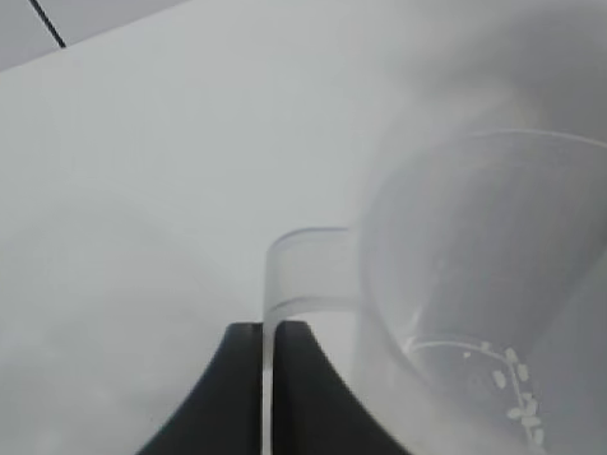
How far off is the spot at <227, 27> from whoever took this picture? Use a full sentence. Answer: The z-distance from the camera to the spot at <227, 27> is 0.423 m.
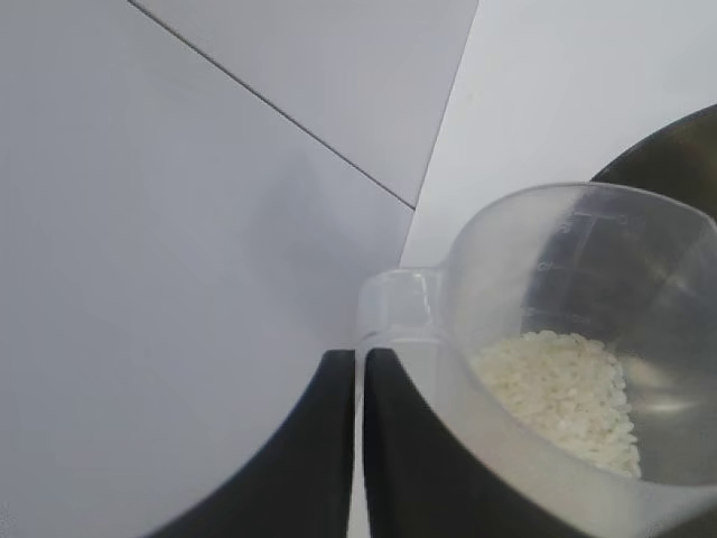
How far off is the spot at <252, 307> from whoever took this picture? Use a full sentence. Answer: The z-distance from the camera to the spot at <252, 307> is 0.435 m.
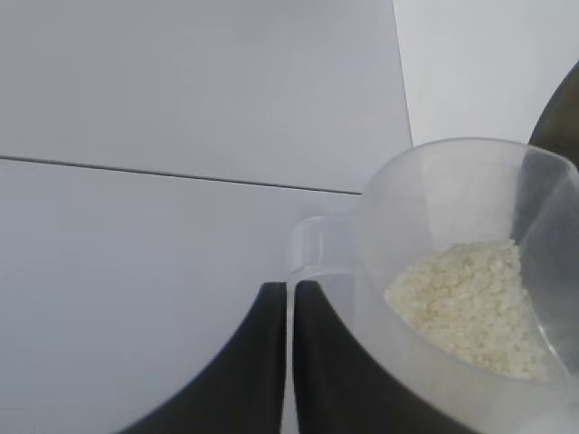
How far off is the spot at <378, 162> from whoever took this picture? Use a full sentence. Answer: The z-distance from the camera to the spot at <378, 162> is 0.548 m.
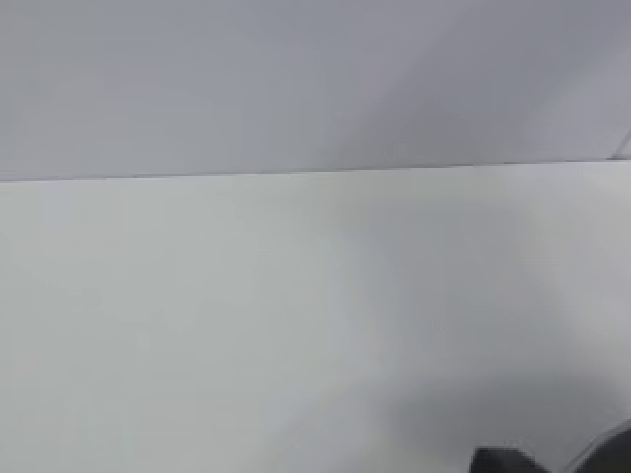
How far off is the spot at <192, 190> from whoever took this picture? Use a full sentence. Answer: The z-distance from the camera to the spot at <192, 190> is 0.507 m.
